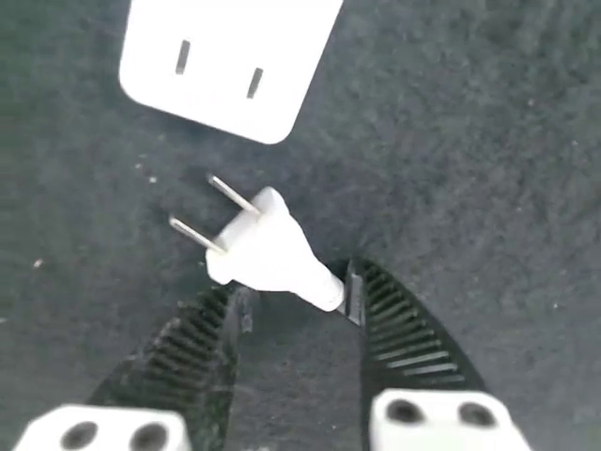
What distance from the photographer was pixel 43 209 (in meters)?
0.095

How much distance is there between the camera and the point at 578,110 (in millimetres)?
104

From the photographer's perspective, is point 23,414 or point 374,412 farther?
point 23,414

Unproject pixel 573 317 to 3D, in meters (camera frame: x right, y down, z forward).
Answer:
(0.096, 0.034, 0.147)

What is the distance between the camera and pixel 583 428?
194mm

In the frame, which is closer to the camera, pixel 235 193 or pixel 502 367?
pixel 235 193

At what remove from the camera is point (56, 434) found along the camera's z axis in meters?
0.071

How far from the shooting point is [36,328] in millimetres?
111

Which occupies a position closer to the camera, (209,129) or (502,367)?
(209,129)

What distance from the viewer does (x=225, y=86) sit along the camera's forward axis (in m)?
0.084

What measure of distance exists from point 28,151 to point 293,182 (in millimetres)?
56

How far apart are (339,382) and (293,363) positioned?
0.80 inches

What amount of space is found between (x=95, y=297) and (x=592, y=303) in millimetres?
156

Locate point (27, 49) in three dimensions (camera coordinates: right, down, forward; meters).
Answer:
(-0.049, -0.031, 0.078)

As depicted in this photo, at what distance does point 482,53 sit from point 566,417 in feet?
0.562

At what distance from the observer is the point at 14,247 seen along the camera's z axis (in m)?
0.098

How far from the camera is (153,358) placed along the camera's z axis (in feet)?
0.294

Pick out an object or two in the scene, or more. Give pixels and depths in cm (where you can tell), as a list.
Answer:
- outlet block (229, 56)
- white two-prong plug (269, 248): 10.1 cm
